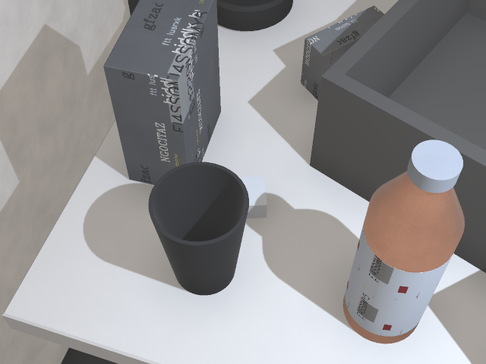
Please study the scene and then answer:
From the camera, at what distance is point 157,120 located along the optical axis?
557 millimetres

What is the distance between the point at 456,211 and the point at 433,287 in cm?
7.6

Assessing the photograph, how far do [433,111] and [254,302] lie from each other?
0.907ft

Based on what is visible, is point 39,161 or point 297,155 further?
point 39,161

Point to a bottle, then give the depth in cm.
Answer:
(405, 245), 43.2 cm

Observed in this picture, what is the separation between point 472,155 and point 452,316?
0.463 ft

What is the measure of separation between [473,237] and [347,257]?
10.5 cm

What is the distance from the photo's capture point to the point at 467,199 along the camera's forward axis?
1.764 ft

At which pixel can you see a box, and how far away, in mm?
(165, 85), 520 mm

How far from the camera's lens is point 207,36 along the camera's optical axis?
1.878ft

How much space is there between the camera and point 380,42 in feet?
1.92

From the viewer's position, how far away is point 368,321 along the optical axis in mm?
525

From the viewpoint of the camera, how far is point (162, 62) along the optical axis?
523 mm

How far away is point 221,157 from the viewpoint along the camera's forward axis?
25.87 inches

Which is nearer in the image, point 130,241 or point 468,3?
point 130,241

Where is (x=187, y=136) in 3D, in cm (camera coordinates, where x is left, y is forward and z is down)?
(4.7, 57.6, -3.9)

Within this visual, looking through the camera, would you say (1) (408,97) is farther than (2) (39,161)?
No

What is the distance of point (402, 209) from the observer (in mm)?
424

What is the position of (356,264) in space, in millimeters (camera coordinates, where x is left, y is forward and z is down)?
(-83, 499, 60)
